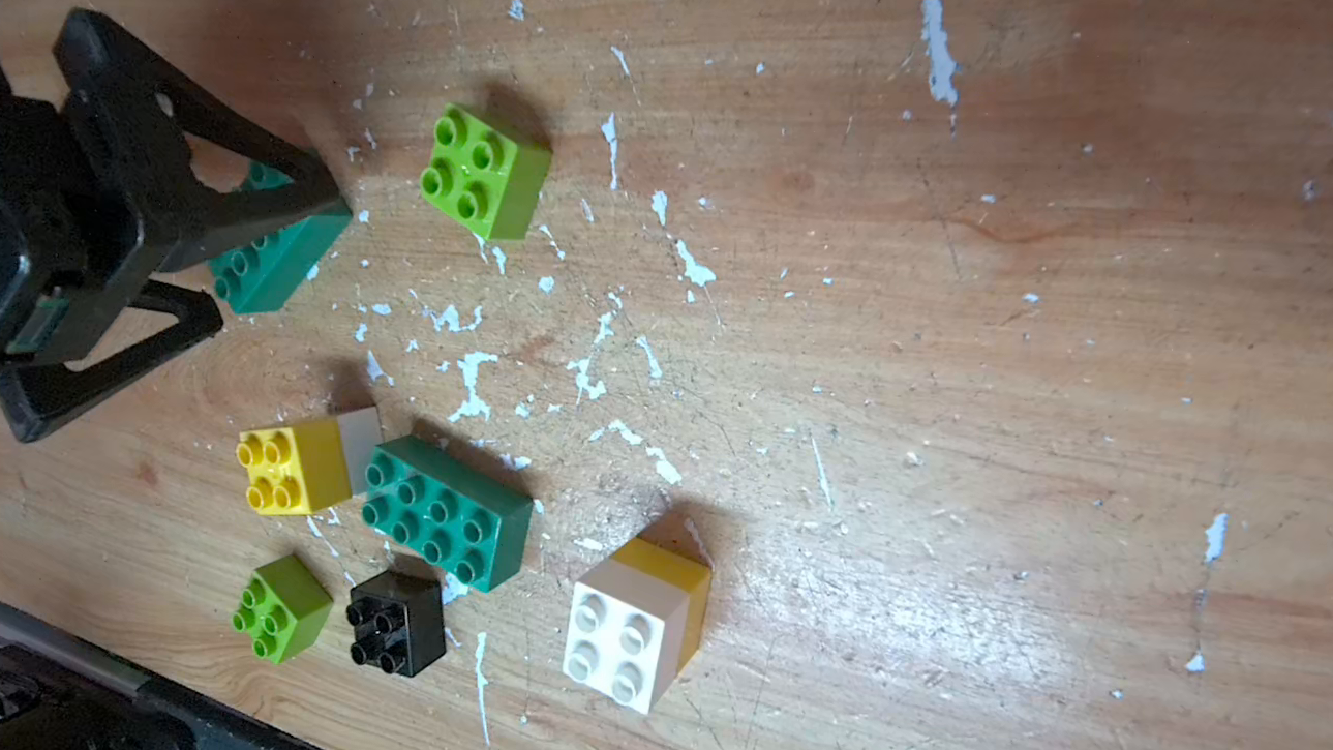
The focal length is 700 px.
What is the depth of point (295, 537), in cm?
32.9
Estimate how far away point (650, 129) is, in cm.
22.1
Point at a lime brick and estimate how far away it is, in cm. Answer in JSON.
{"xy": [486, 170], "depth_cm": 22.2}
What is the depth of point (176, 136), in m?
0.201
